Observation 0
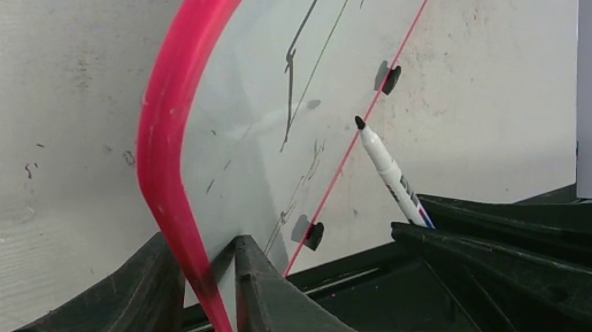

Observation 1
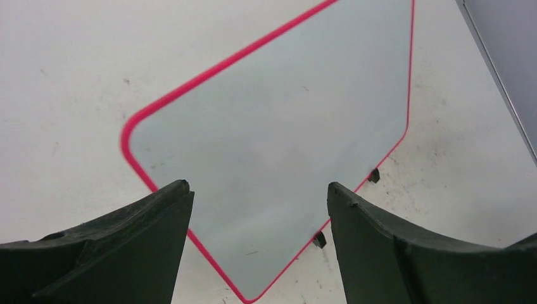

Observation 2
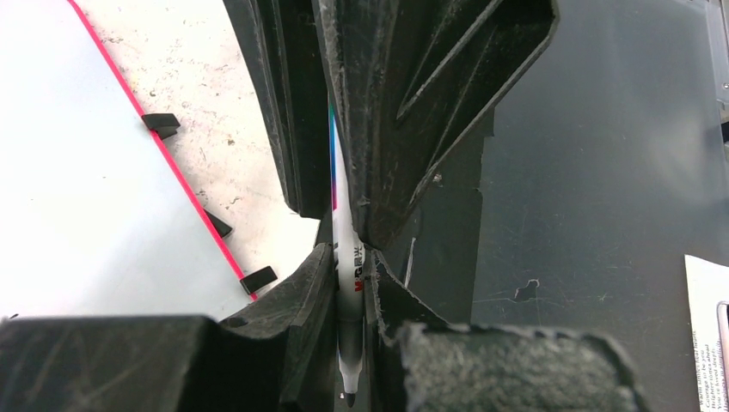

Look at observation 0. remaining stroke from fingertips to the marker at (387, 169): 78 millimeters.
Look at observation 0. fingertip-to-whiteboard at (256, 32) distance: 72 millimeters.
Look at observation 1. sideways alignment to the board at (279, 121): Right 16 millimeters.
